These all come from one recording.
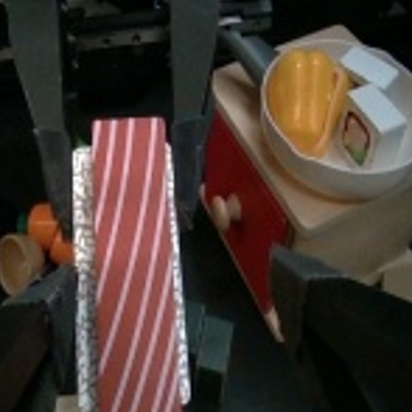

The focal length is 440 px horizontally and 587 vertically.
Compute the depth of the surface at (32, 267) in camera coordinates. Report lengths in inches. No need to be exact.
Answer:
15 inches
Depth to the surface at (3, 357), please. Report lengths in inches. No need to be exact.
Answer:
3 inches
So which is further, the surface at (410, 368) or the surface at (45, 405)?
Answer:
the surface at (45, 405)
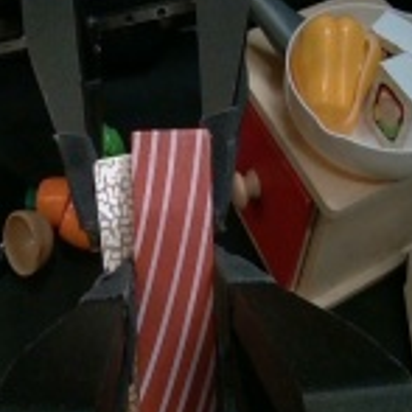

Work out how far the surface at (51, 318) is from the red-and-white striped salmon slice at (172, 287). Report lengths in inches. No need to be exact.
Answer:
11 inches
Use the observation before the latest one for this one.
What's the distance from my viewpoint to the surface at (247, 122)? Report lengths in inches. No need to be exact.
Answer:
14 inches
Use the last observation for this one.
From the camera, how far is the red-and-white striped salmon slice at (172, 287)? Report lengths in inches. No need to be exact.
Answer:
5 inches
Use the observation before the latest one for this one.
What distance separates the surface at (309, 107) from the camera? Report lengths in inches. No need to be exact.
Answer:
12 inches
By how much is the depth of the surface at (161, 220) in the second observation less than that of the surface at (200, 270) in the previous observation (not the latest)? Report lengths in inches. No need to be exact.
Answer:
12 inches
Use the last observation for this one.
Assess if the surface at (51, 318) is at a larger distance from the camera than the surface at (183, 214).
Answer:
yes
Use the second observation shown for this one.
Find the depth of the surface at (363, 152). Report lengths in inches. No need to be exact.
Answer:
11 inches
